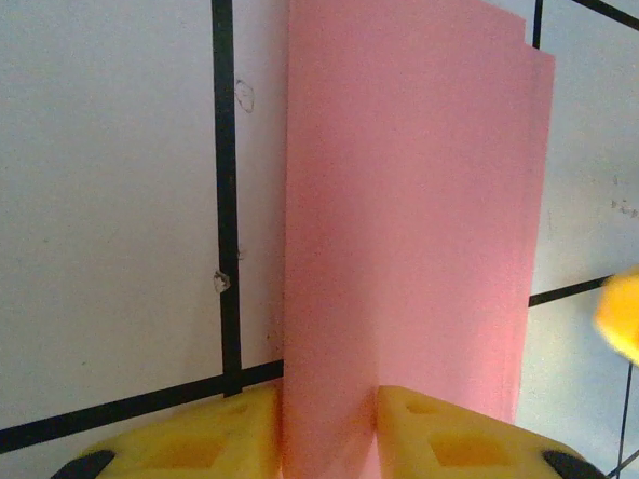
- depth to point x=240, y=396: 8.3 cm
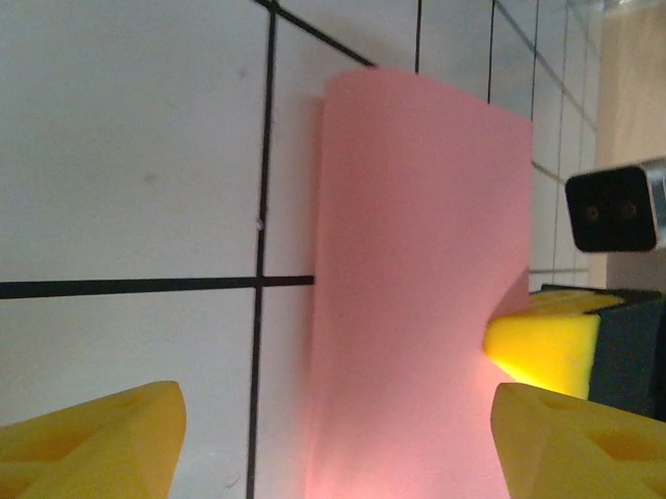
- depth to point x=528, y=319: 15.7 cm
